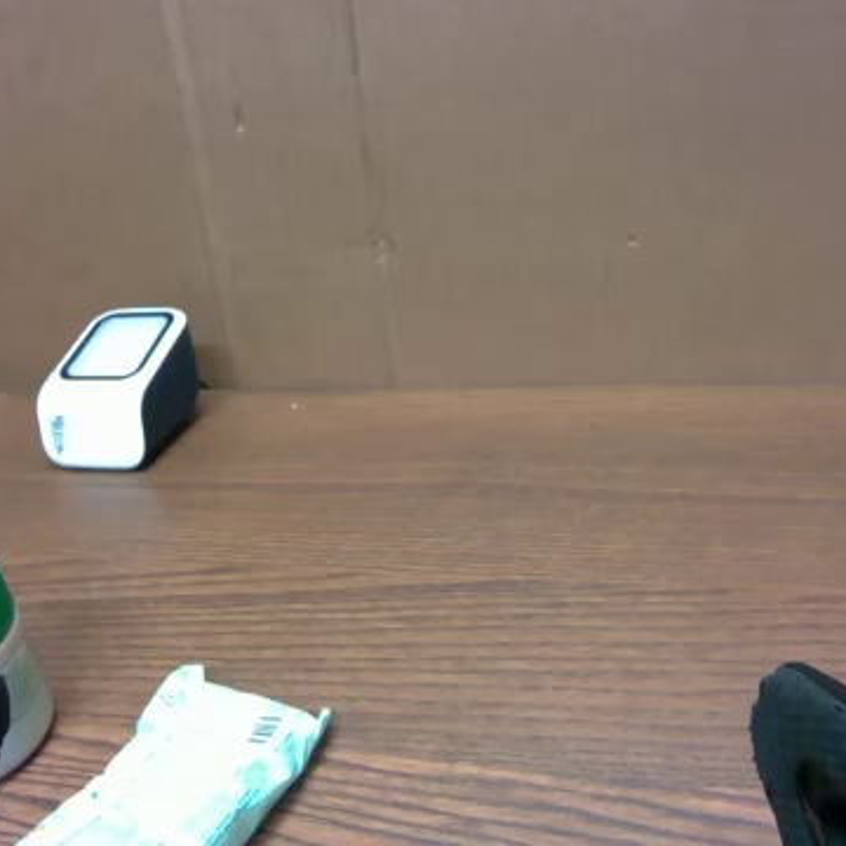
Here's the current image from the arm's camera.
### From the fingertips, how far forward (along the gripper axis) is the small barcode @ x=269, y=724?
15.5 cm.

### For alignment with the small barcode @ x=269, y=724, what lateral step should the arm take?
Left by 5.2 cm.

